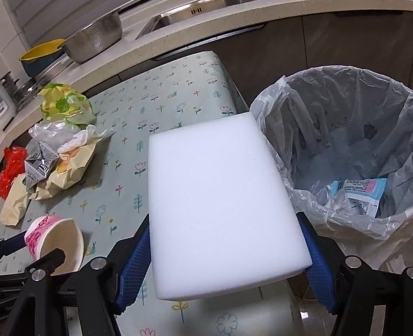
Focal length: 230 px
From the viewpoint of this photo, the surface at (340, 28) is 46.4 centimeters away.
The distance from the surface at (241, 142) to the trash bin at (363, 149) is 36.0 centimeters.
From the viewpoint of this photo, the white foam block at (217, 203) is 10.5 centimeters away.
The trash bin at (363, 149) lies at roughly 35.4 centimeters from the camera.
As far as I can tell, the blue-and-pink wrapper at (359, 196) is 33.0 centimeters from the camera.
The estimated depth of the surface at (85, 211) from the camera is 26.2 centimeters.
The range from the camera to the surface at (231, 169) is 11.5 centimeters.
The surface at (241, 142) appears at a camera distance of 12.5 centimeters.
